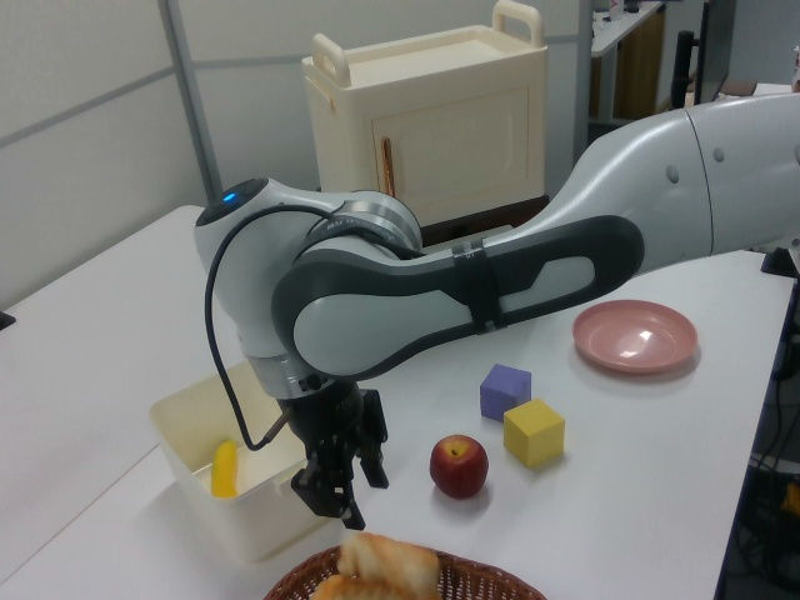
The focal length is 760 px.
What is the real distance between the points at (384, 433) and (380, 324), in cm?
30.2
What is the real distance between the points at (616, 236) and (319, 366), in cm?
21.9
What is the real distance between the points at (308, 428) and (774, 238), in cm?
40.8
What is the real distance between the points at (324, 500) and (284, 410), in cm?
9.1
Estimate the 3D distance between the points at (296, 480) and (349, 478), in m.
0.055
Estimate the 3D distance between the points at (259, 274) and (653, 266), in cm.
29.4
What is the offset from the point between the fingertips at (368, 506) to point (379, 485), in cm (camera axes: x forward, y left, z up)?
1.4, -1.1, 1.8
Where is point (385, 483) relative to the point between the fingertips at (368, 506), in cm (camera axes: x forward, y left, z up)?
0.9, -1.8, 2.2
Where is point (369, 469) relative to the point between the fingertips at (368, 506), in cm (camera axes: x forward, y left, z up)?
0.5, -0.1, 3.7
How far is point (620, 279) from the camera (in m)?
0.516
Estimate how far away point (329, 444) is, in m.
0.703
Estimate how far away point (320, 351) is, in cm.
51.8
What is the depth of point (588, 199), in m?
0.509
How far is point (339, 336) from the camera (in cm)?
51.1
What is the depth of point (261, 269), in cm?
59.5
